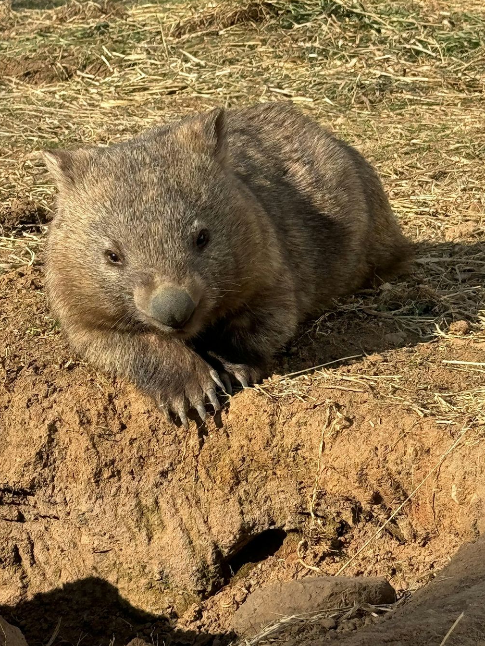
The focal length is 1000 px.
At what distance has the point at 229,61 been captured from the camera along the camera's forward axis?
9.28 meters

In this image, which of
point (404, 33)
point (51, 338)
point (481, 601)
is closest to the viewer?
point (481, 601)

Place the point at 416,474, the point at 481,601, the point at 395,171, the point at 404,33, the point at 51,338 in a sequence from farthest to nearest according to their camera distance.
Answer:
the point at 404,33, the point at 395,171, the point at 51,338, the point at 416,474, the point at 481,601

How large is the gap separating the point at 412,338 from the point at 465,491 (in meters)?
1.04

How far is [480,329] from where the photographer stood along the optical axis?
487 centimetres

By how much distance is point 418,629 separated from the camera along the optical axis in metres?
2.81

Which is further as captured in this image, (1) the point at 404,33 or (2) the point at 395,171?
(1) the point at 404,33

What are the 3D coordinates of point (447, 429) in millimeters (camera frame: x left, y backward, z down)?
(-841, -4081, 435)

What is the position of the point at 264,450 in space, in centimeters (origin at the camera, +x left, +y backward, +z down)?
(-10, -444, 57)

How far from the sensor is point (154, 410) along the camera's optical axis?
4.55 m

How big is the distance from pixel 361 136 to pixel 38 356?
3715 millimetres

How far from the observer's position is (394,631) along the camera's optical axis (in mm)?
2856

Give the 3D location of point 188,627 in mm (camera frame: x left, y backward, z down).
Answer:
(260, -4803, 1472)

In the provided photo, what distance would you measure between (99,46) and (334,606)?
24.5ft

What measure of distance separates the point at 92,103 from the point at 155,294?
5306mm

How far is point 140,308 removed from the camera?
12.9 ft

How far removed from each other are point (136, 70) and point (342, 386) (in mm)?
5715

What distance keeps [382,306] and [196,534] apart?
5.18ft

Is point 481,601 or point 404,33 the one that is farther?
point 404,33

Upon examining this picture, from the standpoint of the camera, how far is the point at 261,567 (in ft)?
15.7

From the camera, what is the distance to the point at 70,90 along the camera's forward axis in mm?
9121

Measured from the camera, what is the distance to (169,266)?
3.92 m

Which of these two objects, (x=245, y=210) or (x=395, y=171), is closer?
(x=245, y=210)
